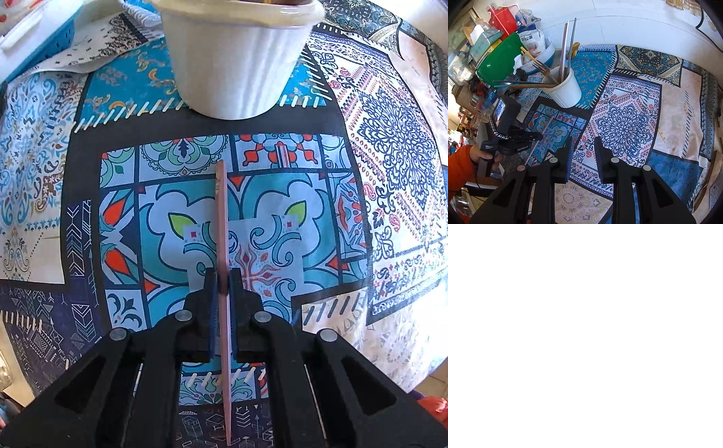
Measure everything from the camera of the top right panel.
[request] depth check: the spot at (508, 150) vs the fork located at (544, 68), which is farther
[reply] fork located at (544, 68)
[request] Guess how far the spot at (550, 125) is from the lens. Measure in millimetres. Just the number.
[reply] 303
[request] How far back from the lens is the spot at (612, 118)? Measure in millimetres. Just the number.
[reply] 256
